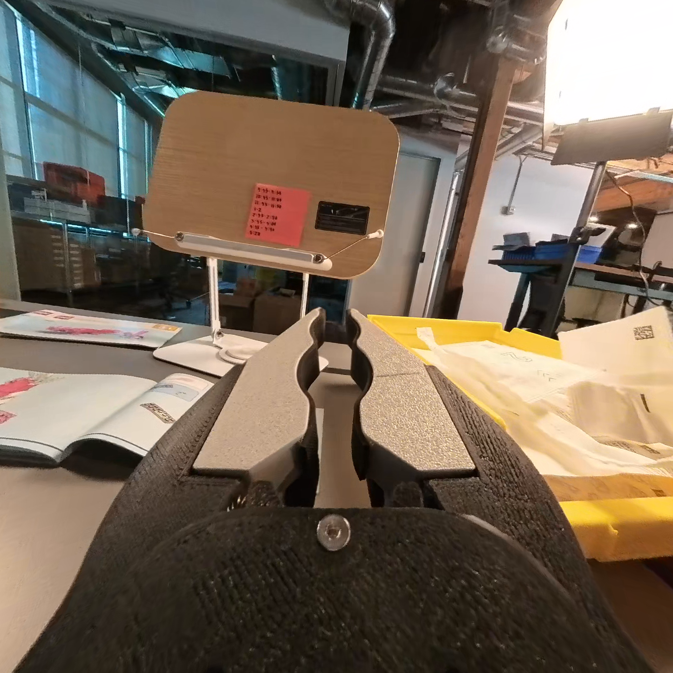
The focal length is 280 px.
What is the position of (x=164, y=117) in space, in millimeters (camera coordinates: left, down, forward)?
(247, -315, 407)

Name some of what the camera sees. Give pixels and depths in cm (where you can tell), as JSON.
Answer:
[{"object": "wooden book stand", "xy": [269, 175], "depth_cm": 39.3}, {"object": "yellow bin", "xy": [473, 335]}]

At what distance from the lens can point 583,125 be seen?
585 mm

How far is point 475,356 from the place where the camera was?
10.39 inches

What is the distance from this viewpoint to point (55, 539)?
14.9 centimetres

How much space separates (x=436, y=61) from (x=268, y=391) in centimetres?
410.1

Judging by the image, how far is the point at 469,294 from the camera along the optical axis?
4.471 metres

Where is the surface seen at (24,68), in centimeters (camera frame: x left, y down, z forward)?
(330.7, -283.9, 299.1)

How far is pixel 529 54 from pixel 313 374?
3.366 m

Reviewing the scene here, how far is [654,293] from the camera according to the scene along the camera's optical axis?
184.0cm

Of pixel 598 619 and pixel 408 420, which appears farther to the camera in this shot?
pixel 408 420

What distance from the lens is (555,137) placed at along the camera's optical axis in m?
3.497

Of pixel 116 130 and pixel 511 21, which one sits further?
pixel 116 130

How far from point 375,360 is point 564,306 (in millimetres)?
3150

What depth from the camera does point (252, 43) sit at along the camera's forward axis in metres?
2.248

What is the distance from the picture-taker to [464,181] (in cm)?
265.8

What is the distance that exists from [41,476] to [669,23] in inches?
35.44

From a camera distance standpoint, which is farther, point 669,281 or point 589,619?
point 669,281
